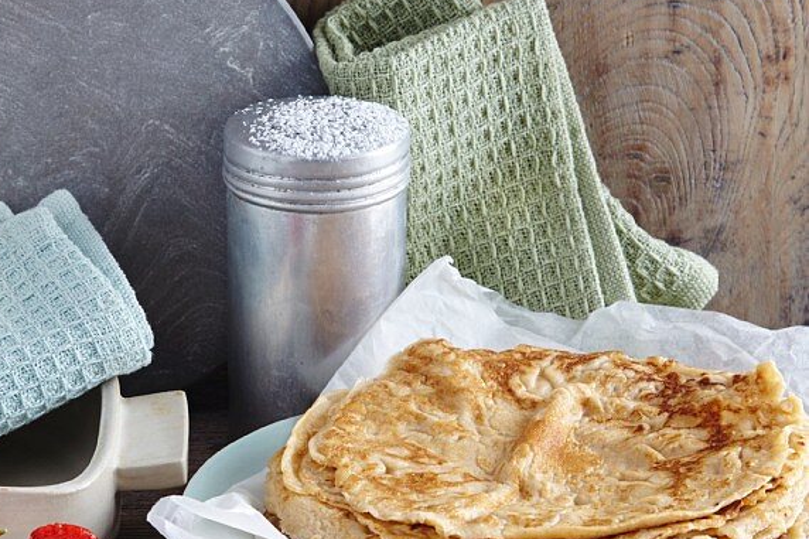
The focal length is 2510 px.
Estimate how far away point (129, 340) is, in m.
0.964
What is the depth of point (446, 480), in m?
0.889
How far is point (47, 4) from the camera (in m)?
1.049
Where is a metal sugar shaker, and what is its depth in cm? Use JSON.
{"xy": [307, 244], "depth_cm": 98.3}
